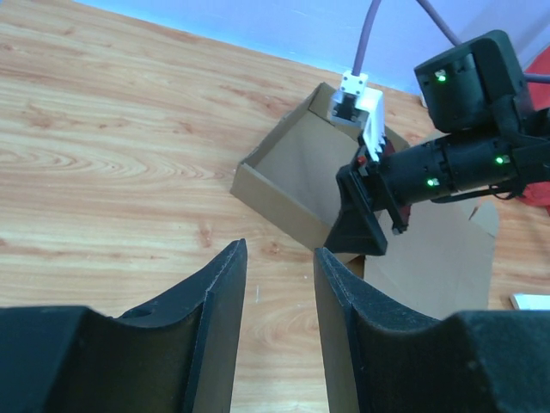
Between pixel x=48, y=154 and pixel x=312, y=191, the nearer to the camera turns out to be pixel x=48, y=154.
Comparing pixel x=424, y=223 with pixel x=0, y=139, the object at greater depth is pixel x=424, y=223.
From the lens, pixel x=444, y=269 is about 50.5 centimeters away.
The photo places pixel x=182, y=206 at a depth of 43.1 centimeters.
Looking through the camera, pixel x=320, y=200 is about 51.5 centimeters away.
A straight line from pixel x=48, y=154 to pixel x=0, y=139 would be 5.3 centimeters long.
